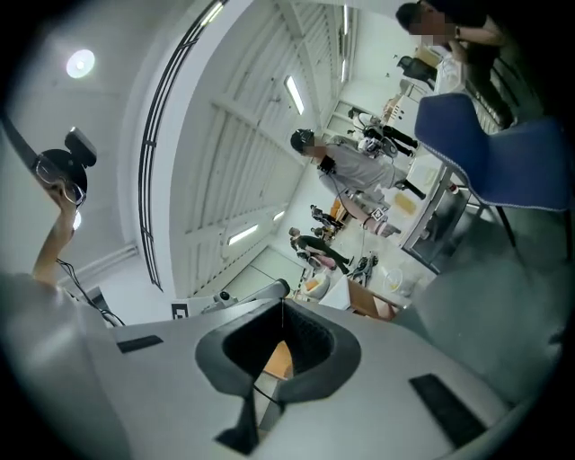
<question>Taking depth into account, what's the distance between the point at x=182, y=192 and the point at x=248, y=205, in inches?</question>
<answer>83.0 in.</answer>
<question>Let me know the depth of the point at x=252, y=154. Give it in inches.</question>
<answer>94.3 in.</answer>
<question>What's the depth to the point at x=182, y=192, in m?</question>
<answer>1.254 m.</answer>
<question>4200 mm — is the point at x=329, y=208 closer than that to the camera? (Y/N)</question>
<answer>N.</answer>
